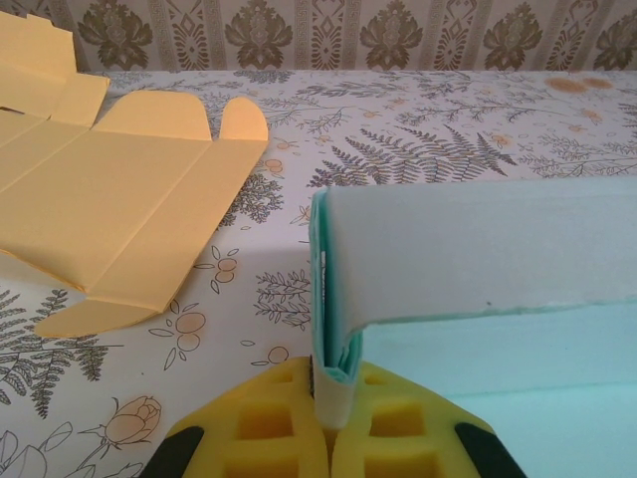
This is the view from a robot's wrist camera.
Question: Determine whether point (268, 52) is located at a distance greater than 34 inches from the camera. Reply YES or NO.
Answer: NO.

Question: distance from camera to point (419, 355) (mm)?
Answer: 125 millimeters.

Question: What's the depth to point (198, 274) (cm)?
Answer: 19.4 centimeters.

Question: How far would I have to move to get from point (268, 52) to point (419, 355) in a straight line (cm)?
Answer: 38.4 centimeters.

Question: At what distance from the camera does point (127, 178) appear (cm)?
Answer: 24.0 centimeters.

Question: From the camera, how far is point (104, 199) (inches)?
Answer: 8.8 inches.

